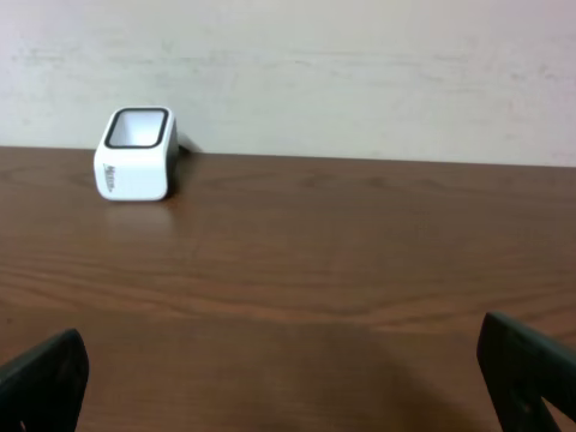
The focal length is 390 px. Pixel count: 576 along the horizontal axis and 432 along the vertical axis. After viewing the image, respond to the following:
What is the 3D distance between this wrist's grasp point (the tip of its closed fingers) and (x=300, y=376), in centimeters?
19.6

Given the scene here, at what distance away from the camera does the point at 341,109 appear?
56.3cm

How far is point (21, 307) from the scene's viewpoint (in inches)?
12.72

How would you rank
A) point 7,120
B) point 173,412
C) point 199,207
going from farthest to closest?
point 7,120
point 199,207
point 173,412

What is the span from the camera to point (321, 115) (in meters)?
0.569

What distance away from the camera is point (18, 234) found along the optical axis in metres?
0.413

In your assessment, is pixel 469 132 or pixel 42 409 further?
pixel 469 132

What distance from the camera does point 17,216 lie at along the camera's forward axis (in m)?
0.443

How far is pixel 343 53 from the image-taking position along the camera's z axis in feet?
1.721

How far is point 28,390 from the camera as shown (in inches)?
2.82

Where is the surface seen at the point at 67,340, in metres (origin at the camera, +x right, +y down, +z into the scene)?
(-0.050, 0.028, 0.087)

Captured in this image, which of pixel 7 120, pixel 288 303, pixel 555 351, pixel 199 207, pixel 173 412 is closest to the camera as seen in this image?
pixel 555 351

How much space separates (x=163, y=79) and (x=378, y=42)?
30.3cm

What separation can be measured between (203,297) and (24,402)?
0.272 metres

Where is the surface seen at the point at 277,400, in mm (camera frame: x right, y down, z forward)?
(-7, 123, 259)

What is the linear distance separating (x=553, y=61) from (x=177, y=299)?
55.1cm

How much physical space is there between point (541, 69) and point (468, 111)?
9.9cm

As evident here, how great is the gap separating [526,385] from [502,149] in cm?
58.0

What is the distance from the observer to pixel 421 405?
258 mm

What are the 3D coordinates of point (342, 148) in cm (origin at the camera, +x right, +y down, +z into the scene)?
(8.2, -10.3, 59.3)

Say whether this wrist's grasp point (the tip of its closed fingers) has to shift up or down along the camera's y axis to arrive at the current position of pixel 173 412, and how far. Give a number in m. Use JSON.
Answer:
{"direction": "down", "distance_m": 0.093}

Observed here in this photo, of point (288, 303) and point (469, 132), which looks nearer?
point (288, 303)

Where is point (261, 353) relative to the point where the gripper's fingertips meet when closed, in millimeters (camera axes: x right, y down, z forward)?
(-16, 68, 196)

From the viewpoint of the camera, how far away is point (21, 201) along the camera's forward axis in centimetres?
47.3

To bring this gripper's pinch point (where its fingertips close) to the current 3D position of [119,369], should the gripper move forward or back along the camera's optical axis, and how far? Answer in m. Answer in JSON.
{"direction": "forward", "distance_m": 0.181}

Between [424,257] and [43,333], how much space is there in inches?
13.67
